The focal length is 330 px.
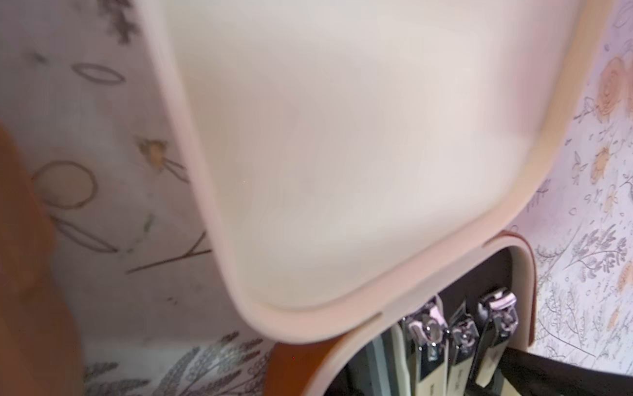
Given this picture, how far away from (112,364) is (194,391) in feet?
0.061

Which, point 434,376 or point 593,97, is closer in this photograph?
point 434,376

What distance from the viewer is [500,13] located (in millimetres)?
84

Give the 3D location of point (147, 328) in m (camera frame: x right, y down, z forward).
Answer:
(-0.034, 0.025, 0.069)

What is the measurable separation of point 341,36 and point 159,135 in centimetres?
3.8

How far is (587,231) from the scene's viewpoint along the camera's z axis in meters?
0.177

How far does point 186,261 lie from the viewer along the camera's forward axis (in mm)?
70

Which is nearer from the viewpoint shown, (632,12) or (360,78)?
(360,78)

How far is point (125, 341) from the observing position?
0.068 meters

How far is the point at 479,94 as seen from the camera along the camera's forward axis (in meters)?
0.087

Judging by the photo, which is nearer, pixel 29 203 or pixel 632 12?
pixel 29 203

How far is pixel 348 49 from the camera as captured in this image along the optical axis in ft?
0.221

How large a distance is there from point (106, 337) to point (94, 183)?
0.092 feet

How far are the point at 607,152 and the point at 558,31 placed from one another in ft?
0.372

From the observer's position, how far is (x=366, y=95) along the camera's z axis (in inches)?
2.80

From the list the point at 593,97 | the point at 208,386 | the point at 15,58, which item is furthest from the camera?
the point at 593,97

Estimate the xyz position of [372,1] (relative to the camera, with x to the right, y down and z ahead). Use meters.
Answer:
(0.012, -0.037, 0.067)

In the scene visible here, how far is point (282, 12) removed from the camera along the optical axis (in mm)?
61

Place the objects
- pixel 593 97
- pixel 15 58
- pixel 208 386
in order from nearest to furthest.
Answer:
pixel 15 58 < pixel 208 386 < pixel 593 97

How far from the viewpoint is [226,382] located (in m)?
0.080

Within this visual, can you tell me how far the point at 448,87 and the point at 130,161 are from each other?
0.072 m

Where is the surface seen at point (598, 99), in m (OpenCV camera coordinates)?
(0.140, -0.045, 0.150)

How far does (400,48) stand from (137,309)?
0.245 feet
